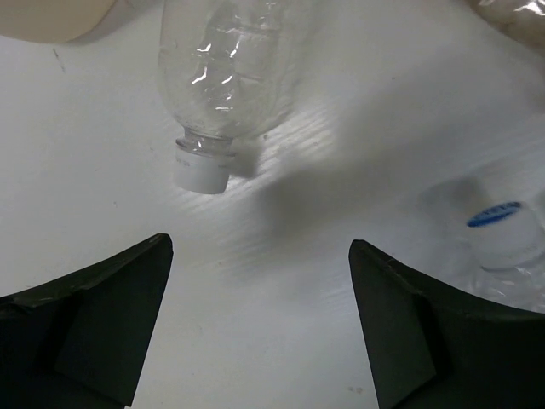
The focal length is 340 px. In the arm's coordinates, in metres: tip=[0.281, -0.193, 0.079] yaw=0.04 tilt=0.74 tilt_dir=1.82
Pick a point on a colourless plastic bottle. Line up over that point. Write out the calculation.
Colourless plastic bottle: at (230, 55)
Where the gripper would land: (282, 218)
Gap right in the picture ~ -0.031 m
Gap up in the picture ~ 0.097 m
Picture right, in the arm's axes = (cos(yaw), sin(yaw)) = (cos(0.04), sin(0.04)) = (0.999, 0.040)
Picture up, in the arm's axes = (-sin(yaw), cos(yaw)) = (-0.040, 0.999)
Move = gap right * picture right + gap up * picture up = -0.031 * (0.999, 0.040) + 0.097 * (-0.040, 0.999) = (-0.035, 0.096) m
Target = tip + move = (0.281, -0.193) + (-0.035, 0.096) = (0.246, -0.097) m
Distance to move = sqrt((-0.035)**2 + 0.096**2) = 0.102 m
Already lined up (within 0.02 m)? 0.102 >= 0.02, so no
